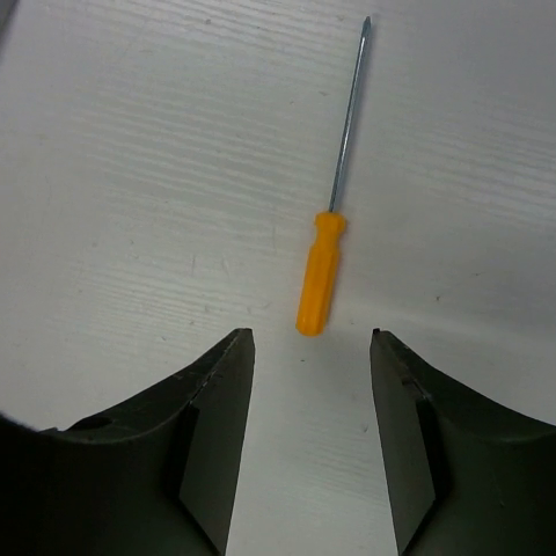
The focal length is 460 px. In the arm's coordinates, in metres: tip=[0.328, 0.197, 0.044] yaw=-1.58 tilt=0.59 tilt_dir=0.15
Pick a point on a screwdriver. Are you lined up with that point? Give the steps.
Screwdriver: pixel (330, 222)
Where the gripper would land: (320, 305)
Offset right in the image ≈ 0.004 m
Offset up in the image ≈ 0.033 m
Image right, in the arm's axes = (cos(yaw), sin(yaw)) = (cos(-1.58), sin(-1.58)) = (-0.009, -1.000)
Image up, in the arm's axes = (-sin(yaw), cos(yaw)) = (1.000, -0.009)
Move = offset right × image right + offset up × image up = 0.004 × (-0.009, -1.000) + 0.033 × (1.000, -0.009) = (0.033, -0.004) m
Goal = tip + move = (0.328, 0.197) + (0.033, -0.004) = (0.361, 0.193) m
Length of the move = √(0.033² + (-0.004)²) = 0.033 m
Lined up (within 0.02 m)? 0.033 ≥ 0.02, so no
